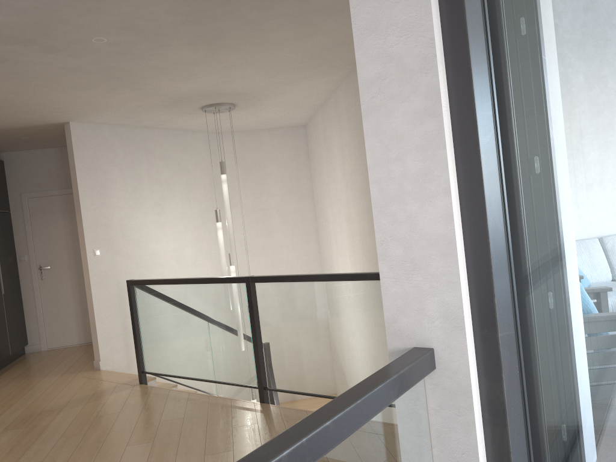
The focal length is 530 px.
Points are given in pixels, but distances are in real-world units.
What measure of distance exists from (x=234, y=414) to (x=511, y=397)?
3.13m

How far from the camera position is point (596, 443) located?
3.95 feet

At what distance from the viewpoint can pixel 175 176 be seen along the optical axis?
6820 mm

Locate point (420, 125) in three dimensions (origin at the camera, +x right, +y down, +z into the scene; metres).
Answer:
(0.25, -0.24, 1.20)

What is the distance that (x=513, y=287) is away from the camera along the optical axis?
4.19ft

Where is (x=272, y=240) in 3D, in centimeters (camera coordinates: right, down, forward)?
(-51, 13, 767)

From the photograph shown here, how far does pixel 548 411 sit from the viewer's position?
1.26 metres

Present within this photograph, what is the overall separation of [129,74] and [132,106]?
1.14 meters

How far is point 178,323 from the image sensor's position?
4.71 m

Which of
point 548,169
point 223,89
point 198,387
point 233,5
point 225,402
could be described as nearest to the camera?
point 548,169

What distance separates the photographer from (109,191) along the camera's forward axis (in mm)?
6042

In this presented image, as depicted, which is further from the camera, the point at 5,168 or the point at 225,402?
the point at 5,168

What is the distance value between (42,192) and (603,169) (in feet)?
24.1

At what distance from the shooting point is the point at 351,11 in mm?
1272

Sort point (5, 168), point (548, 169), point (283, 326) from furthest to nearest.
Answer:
point (5, 168)
point (283, 326)
point (548, 169)

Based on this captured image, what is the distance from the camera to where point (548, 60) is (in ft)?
3.89

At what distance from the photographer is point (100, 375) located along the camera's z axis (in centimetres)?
556

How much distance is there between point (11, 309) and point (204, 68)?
4459mm

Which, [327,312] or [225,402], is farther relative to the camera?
[225,402]

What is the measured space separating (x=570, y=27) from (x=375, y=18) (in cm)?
42

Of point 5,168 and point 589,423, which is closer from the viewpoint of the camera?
point 589,423

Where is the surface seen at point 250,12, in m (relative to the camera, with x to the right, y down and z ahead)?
(-0.35, -1.34, 3.27)

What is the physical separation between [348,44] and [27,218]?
5218 millimetres
